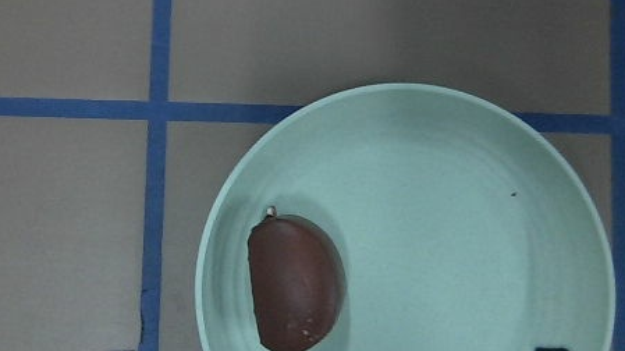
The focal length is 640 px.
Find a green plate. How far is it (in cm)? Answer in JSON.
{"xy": [464, 227], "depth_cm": 32.8}
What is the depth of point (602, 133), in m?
0.335
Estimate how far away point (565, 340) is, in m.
0.317
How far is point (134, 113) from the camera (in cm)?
33.4
